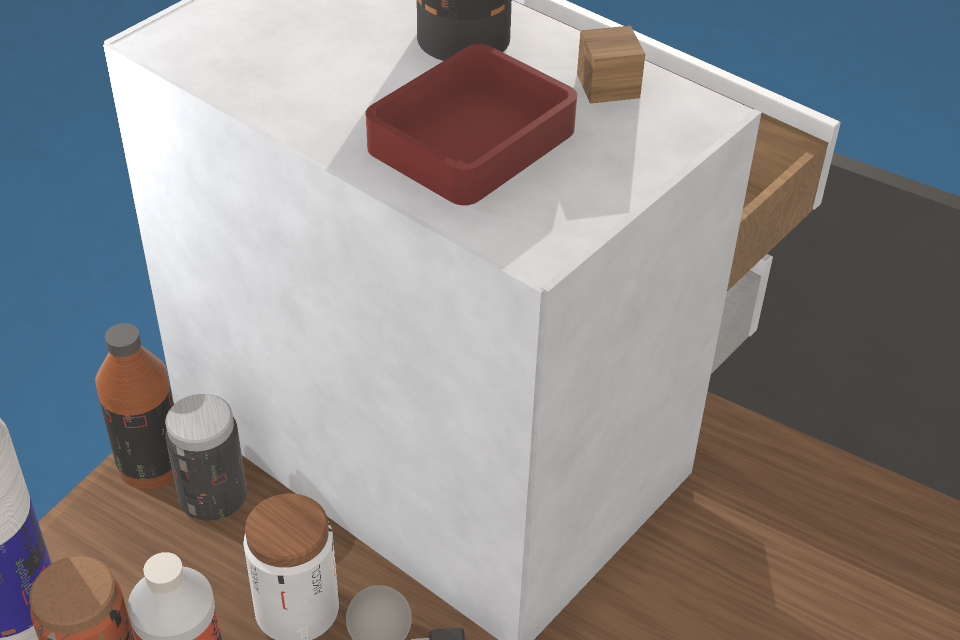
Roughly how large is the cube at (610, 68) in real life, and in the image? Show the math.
True span ≈ 5.5 cm
Endpoints: (607, 28), (614, 100)
Apparent span = √((614 − 607)² + (100 − 28)²) = 72 px
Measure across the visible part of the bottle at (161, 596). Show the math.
True span ≈ 6.6 cm
Endpoints: (129, 596), (212, 596)
Apparent span = 212 − 129 = 83 px
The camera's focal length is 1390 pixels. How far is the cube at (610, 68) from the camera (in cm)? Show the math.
Distance = focal length × true span / apparent span = 1390 × 5.5 / 72 = 106.2 cm
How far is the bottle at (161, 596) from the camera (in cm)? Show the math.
Distance = focal length × true span / apparent span = 1390 × 6.6 / 83 = 110.5 cm
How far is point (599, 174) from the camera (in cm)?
101.1
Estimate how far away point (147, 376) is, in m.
1.259
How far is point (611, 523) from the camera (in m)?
1.248
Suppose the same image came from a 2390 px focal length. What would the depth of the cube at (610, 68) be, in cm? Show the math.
Distance = focal length × true span / apparent span = 2390 × 5.5 / 72 = 182.6 cm
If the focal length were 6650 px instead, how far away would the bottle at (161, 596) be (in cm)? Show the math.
Distance = focal length × true span / apparent span = 6650 × 6.6 / 83 = 528.8 cm
